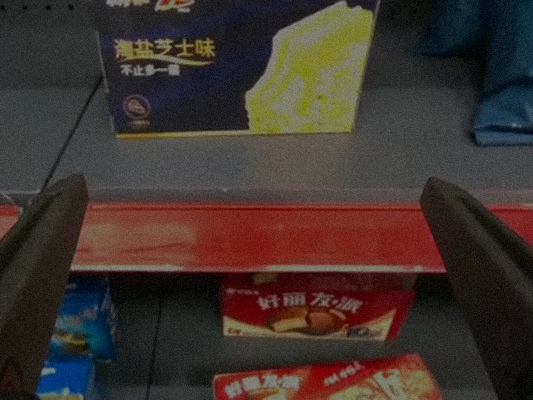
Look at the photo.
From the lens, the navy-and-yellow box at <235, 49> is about 29.5 centimeters away.
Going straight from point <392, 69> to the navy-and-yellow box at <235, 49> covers 21.9 centimeters.
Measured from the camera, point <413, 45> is 50.9 centimeters away.
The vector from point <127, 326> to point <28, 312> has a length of 60.8 centimeters.
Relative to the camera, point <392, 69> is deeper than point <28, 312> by 37.4 centimeters.
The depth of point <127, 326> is 64.2 centimeters.
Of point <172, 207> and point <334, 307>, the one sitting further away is point <334, 307>.
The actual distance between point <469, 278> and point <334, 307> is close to 55.0 centimeters.
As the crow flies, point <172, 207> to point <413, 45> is 37.8 centimeters.
